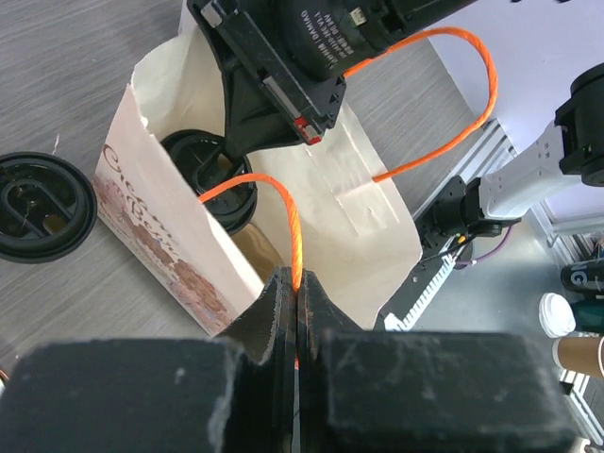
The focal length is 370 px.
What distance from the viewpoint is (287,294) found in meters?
0.110

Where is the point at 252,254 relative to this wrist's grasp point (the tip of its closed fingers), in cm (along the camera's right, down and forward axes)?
(-5.6, 1.2, 28.9)

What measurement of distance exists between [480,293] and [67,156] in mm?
695

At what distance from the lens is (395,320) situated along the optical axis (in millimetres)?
588

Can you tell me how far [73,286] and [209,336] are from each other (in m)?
0.160

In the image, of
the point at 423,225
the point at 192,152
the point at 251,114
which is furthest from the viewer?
the point at 423,225

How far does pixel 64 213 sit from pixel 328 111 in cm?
22.4

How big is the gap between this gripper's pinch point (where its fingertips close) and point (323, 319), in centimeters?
6.0

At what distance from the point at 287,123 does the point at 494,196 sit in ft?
1.233

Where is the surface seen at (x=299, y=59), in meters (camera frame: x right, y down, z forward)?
(-0.002, -0.088, 0.194)

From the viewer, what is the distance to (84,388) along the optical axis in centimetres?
3.1

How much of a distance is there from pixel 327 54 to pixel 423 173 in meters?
0.530

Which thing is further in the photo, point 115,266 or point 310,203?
point 115,266

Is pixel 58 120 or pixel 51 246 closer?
pixel 51 246

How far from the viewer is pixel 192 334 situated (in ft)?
1.443

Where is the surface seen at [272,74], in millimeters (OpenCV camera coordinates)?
(-16, -81, 194)

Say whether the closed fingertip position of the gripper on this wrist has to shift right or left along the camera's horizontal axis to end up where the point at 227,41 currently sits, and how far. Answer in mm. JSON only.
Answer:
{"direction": "left", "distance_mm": 34}

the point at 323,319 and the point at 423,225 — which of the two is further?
the point at 423,225

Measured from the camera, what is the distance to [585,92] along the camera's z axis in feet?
1.042

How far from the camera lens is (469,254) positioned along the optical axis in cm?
69.9

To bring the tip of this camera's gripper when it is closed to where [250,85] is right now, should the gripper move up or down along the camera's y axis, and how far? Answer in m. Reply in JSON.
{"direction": "up", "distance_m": 0.106}

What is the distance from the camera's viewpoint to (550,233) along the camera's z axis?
0.849 meters

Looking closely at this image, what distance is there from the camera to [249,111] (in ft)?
0.802

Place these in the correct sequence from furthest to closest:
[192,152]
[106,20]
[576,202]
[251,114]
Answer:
[576,202] > [106,20] > [192,152] > [251,114]

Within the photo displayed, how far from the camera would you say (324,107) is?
214 mm

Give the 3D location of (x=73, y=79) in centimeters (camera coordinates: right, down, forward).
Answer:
(-26.2, -17.0, 41.8)

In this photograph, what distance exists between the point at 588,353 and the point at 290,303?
0.847 meters
